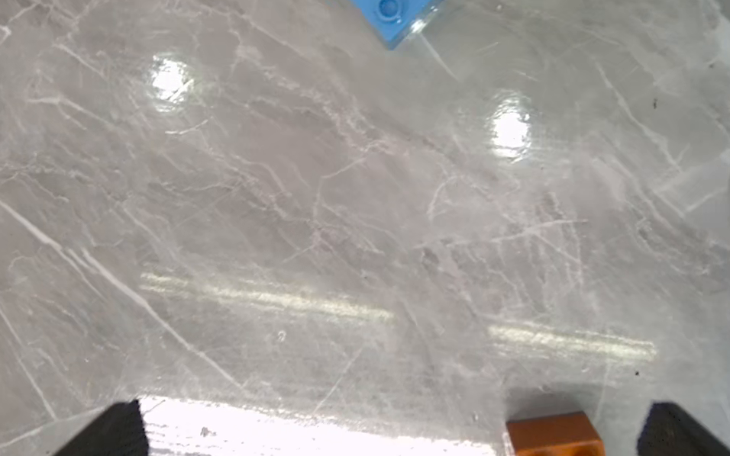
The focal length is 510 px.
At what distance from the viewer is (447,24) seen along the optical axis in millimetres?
195

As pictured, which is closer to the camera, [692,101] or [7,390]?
[692,101]

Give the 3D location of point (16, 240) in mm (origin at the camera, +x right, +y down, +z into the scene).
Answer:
(-144, 3, 226)

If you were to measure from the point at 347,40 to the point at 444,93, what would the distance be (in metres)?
0.04

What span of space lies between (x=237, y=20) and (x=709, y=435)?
7.63 inches

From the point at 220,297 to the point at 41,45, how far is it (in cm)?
12.3

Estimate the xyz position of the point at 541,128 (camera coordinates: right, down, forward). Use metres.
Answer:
(0.071, -0.038, 0.198)

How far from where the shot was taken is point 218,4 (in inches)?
7.99

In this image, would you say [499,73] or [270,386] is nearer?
[499,73]

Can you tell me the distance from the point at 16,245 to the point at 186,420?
9.8 cm

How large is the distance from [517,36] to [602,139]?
0.05 meters

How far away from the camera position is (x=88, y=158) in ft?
0.71

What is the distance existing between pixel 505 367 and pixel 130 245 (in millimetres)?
159

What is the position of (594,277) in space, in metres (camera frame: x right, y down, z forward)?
(0.091, 0.017, 0.205)

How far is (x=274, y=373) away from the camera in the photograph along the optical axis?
223mm

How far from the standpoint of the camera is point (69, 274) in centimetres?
22.5

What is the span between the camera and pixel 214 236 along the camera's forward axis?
21.7 cm

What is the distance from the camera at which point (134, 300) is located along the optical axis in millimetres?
224

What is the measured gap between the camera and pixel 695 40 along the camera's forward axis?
187 millimetres

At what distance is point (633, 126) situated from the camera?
7.64 inches
